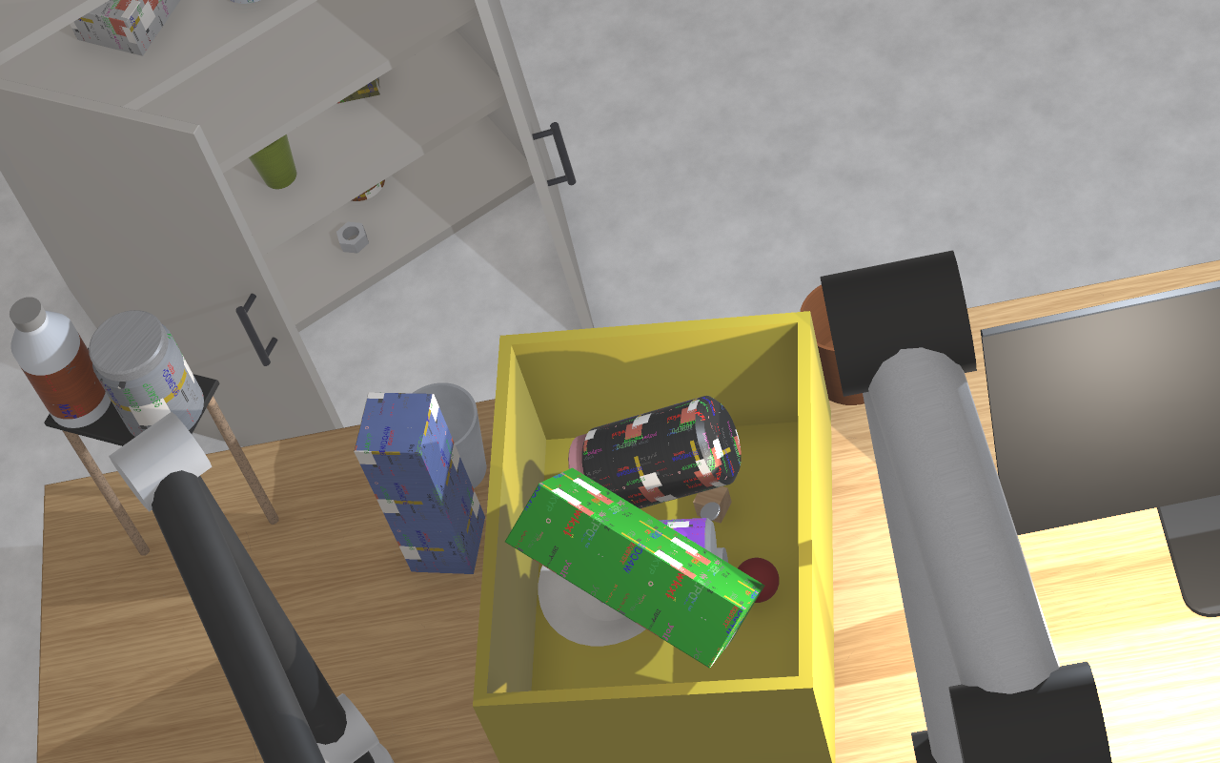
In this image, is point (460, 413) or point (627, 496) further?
point (460, 413)

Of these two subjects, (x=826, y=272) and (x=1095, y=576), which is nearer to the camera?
(x=1095, y=576)

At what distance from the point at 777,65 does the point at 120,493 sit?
4.752 ft

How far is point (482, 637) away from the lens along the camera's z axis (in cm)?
239.8

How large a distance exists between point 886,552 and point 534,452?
361 mm

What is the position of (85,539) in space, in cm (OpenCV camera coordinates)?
(-53.7, 16.1, 275.2)

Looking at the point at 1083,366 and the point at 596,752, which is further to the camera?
the point at 596,752

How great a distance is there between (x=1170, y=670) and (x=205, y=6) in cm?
156.2

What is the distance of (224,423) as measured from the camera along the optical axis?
257.4 centimetres

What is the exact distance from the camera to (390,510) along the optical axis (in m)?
2.560

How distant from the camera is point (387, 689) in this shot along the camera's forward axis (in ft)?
8.481

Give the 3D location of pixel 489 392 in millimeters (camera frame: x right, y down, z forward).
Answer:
(-163, 15, 3641)

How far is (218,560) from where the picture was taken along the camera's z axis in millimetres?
2132

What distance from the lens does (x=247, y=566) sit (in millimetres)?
2258

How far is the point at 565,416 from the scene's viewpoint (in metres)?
2.677

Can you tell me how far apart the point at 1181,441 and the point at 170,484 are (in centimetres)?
88.4

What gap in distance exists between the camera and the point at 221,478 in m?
2.764

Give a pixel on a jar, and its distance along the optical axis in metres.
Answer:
(661,452), 2.484 metres
